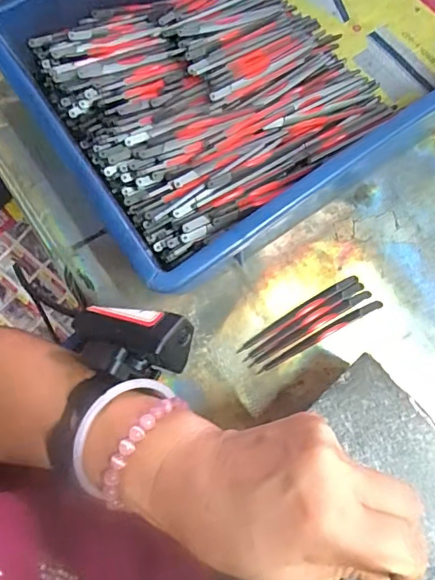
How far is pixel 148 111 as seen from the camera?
1.218 ft

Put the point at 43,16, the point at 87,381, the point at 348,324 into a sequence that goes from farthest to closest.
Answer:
the point at 43,16 > the point at 348,324 > the point at 87,381

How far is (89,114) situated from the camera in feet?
1.27

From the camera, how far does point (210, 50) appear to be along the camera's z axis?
381 millimetres

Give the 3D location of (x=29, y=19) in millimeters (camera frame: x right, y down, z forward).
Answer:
(-158, -231, 411)

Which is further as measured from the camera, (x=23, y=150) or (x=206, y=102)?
(x=23, y=150)

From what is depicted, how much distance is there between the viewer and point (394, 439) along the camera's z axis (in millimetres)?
269

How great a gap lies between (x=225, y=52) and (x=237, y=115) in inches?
2.27

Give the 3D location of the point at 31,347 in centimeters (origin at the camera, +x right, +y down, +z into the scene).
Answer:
(-11.5, 3.6, 31.1)

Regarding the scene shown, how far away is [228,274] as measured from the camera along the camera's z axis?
376 mm

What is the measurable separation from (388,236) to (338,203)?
0.05 metres

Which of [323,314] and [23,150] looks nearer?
[323,314]

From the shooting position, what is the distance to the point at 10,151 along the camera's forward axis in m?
0.44

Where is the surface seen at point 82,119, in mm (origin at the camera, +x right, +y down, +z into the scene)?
(-109, -140, 392)

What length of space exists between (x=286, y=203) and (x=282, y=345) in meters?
0.11

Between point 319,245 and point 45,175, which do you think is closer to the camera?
point 319,245

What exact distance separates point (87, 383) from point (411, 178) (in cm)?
29.8

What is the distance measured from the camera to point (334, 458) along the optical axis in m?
0.20

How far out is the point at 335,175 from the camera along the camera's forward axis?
31.0 cm

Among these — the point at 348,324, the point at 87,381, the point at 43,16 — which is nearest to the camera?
the point at 87,381

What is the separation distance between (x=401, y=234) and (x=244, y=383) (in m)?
0.17

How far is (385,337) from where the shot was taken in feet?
1.13

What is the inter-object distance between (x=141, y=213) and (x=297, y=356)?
157 mm
